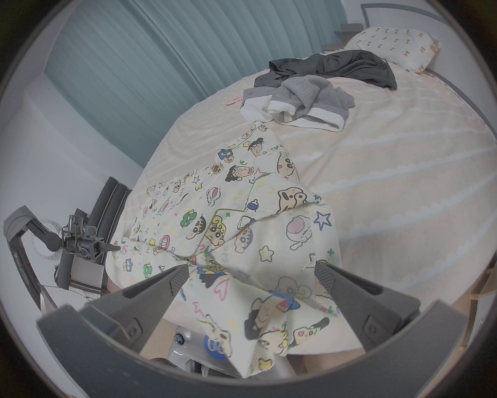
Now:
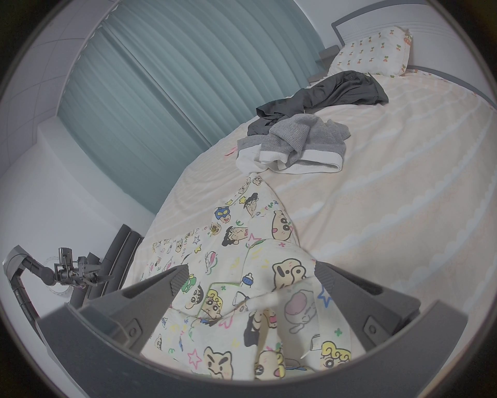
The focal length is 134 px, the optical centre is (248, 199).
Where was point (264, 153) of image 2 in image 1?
[275, 102]
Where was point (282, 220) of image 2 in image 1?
[286, 160]
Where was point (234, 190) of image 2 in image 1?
[237, 136]
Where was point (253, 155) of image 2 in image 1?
[261, 105]
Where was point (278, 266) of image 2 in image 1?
[283, 192]
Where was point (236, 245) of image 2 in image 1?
[239, 181]
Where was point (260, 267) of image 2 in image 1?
[266, 193]
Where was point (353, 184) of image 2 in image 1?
[350, 143]
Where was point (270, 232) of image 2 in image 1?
[275, 168]
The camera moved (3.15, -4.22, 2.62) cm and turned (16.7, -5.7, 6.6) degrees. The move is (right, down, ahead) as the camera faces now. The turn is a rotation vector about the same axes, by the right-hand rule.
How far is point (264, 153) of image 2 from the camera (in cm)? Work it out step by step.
Same point in image 1: (275, 102)
Lens distortion: too large to triangulate
Depth ≈ 27.8 cm
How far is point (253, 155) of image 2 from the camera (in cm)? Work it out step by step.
Same point in image 1: (261, 105)
Lens distortion: too large to triangulate
Depth ≈ 35.0 cm
